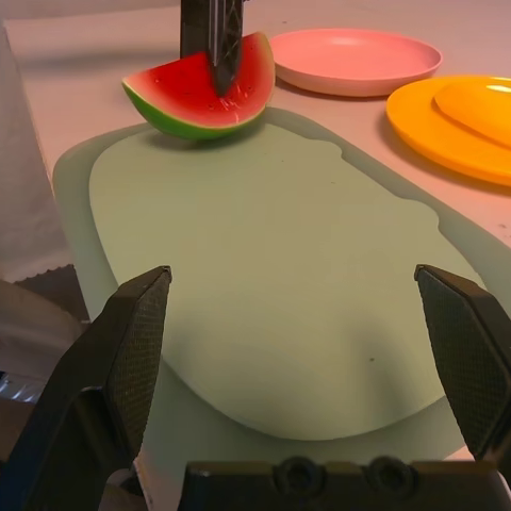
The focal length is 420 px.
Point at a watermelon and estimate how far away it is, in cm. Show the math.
Location: (174, 95)
Edge pixels: (192, 55), (220, 136)
Apparent size = sqrt((220 - 192)**2 + (136 - 55)**2) = 86 px
Real size ~ 6.1 cm
Depth = focal length * real size / apparent size = 420 * 6.1 / 86 = 29.8 cm
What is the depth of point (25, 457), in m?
0.07
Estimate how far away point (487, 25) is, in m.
0.62
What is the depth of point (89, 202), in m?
0.27
